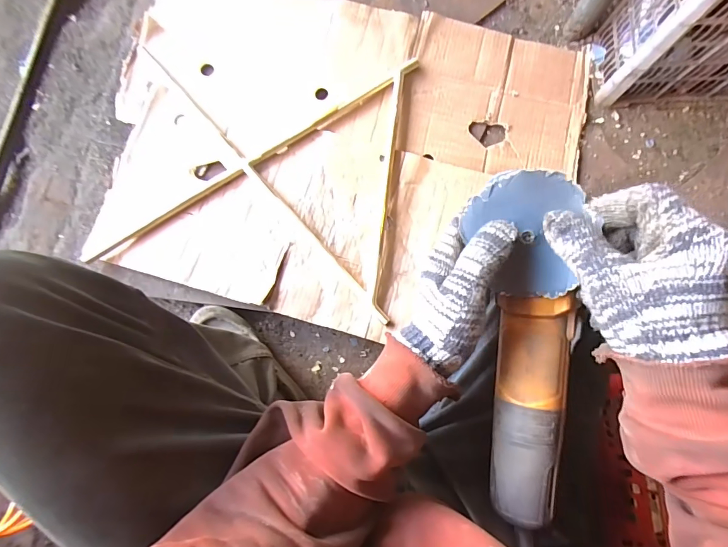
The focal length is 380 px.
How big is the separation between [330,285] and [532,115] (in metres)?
0.478

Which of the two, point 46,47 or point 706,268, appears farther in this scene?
point 46,47

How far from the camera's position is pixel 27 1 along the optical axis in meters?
0.764

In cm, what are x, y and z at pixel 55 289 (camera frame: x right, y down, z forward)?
(-20.8, 1.1, 25.7)

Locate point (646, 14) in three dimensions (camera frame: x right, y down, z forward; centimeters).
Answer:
(43.6, -39.9, 58.8)

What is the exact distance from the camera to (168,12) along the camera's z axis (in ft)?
2.289

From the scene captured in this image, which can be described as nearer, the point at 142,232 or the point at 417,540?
the point at 417,540

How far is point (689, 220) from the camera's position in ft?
0.769

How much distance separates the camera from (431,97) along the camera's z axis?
69.2 centimetres

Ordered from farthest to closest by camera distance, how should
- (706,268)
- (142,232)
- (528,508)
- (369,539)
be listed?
(142,232) → (528,508) → (369,539) → (706,268)

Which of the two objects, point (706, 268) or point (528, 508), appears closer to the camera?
point (706, 268)

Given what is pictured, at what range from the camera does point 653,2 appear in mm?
570

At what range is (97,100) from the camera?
0.713 m

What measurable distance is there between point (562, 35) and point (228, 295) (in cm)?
76.4

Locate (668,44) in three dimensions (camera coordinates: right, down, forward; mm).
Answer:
(437, -329, 548)

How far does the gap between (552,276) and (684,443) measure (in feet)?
0.432

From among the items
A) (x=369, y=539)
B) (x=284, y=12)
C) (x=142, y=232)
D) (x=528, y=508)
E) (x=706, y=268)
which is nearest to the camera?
(x=706, y=268)

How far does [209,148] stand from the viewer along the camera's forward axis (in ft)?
2.197

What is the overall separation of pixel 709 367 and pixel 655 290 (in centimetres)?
4.9

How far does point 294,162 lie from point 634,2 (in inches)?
23.85

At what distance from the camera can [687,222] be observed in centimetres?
23.4

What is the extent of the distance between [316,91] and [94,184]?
440 mm

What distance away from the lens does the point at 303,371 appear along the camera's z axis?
25.67 inches
